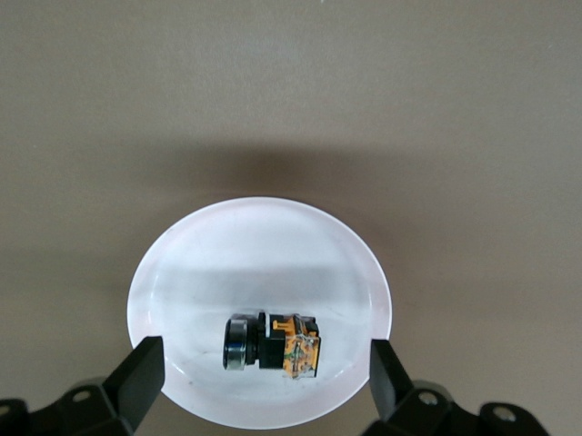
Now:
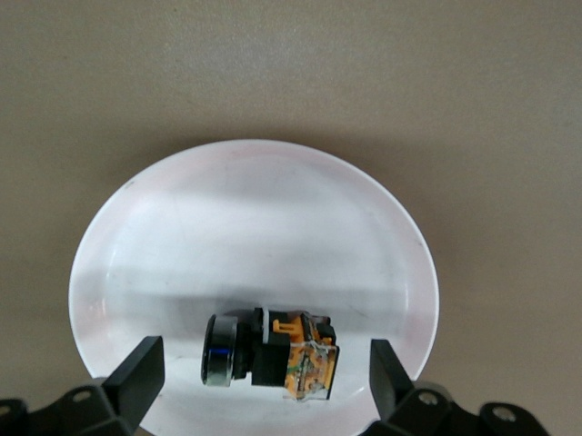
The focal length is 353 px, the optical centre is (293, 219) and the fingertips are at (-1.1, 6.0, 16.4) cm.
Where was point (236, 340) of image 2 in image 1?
[247, 336]
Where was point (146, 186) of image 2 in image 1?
[179, 231]
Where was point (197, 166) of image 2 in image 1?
[214, 215]
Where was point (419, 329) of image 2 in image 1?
[380, 323]
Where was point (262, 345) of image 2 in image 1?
[265, 339]
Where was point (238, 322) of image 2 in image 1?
[248, 324]
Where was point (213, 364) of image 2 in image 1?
[231, 354]
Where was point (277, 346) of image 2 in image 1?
[276, 339]
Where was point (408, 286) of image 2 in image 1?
[370, 291]
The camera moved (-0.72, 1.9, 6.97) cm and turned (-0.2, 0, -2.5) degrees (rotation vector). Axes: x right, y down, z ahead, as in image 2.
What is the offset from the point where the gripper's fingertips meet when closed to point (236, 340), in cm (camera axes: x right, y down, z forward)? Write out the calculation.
Same point in image 1: (247, 336)
Lens distortion: small
Corrected for the turn = (247, 336) rotated by (0.2, 0, 2.5) degrees = (242, 333)
Parallax in y = 333 - 340 = -7 px, too small to triangulate
Depth by eye ~ 17.6 cm
Right of the camera = (x - centre x) * depth / focal length = (236 - 293) * 17.6 / 353 = -2.8 cm
Down from the camera = (y - centre y) * depth / focal length = (340 - 219) * 17.6 / 353 = 6.0 cm
From the fingertips = (right, down, depth) - fingertips = (-2.8, 6.0, 17.6) - (-1.1, 6.0, 16.4) = (-1.7, 0.0, 1.2) cm
Between the fingers? maybe
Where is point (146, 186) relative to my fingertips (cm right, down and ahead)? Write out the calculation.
Same point in image 1: (179, 231)
Lens distortion: small
Corrected for the turn = (179, 231) rotated by (0.2, 0, 2.5) degrees = (179, 225)
Parallax in y = 225 - 186 = 39 px
Pixels from centre = 225 - 219 = 6 px
Depth = (focal length * move down - pixels from centre * move ahead) / parallax = (353 * 1.9 - 6 * 6.97) / 39 = (670.7 - 41.82) / 39 = 628.88 / 39 = 16.1 cm
Right of the camera = (x - centre x) * depth / focal length = (146 - 293) * 16.1 / 353 = -6.7 cm
Down from the camera = (y - centre y) * depth / focal length = (186 - 219) * 16.1 / 353 = -1.5 cm
From the fingertips = (right, down, depth) - fingertips = (-6.7, -1.5, 16.1) - (-1.1, 6.0, 16.4) = (-5.6, -7.5, -0.3) cm
Between the fingers? no
